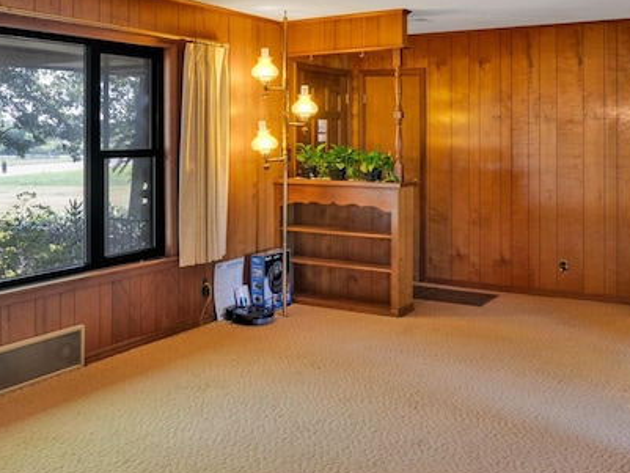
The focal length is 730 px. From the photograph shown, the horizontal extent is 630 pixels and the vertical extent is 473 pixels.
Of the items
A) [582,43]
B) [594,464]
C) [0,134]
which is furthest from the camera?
[582,43]

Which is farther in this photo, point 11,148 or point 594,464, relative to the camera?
point 11,148

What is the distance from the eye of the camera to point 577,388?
4.08 metres

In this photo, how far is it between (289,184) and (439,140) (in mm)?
1694

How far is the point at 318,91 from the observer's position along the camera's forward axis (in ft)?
22.7

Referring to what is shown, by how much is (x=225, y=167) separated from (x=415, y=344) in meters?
1.88

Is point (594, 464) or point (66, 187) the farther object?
point (66, 187)

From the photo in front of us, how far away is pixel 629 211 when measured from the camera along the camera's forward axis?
6064 millimetres

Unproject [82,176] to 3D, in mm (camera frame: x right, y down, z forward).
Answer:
(-1472, -379, 4664)

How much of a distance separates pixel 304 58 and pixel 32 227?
2.93 meters

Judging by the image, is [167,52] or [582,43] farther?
[582,43]

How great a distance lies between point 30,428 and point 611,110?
500cm

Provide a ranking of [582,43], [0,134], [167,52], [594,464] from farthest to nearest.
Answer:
1. [582,43]
2. [167,52]
3. [0,134]
4. [594,464]

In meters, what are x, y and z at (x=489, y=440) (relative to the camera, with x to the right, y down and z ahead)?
(0.80, 0.94, 3.39)

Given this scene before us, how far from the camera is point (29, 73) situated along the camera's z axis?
4270 mm

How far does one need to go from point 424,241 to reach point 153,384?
11.7 ft

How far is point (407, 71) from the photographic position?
7.02 metres

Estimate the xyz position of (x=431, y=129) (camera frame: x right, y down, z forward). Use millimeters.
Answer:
(1113, -1023, 6979)

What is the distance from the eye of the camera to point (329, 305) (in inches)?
239

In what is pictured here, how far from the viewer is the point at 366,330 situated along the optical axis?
5.34m

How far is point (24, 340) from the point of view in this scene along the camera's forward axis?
4187 mm

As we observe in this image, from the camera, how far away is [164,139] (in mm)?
5128

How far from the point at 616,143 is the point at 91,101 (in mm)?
4199
